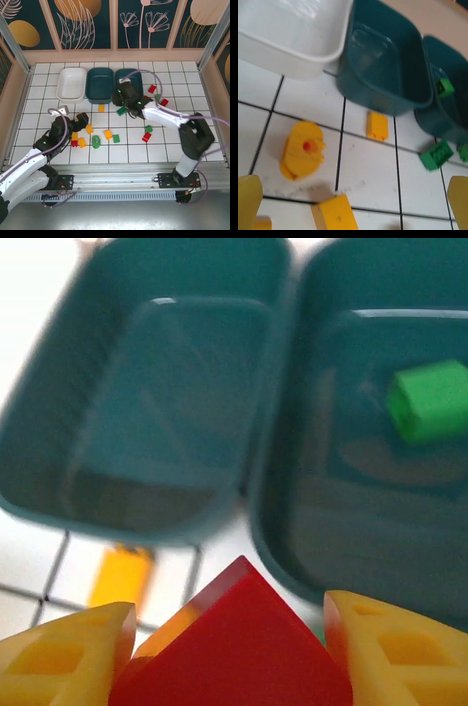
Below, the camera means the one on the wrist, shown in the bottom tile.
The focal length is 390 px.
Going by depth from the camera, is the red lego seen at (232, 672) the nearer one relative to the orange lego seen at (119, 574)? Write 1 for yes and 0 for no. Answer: 1
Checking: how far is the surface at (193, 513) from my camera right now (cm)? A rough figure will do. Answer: 26 centimeters.
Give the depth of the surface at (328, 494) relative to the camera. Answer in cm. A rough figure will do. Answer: 25 centimeters.
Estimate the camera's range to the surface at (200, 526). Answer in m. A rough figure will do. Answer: 0.19 meters.
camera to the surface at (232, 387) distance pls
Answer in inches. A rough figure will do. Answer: 12 inches.
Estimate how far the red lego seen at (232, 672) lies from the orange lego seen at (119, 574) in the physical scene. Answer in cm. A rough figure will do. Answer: 18 centimeters.
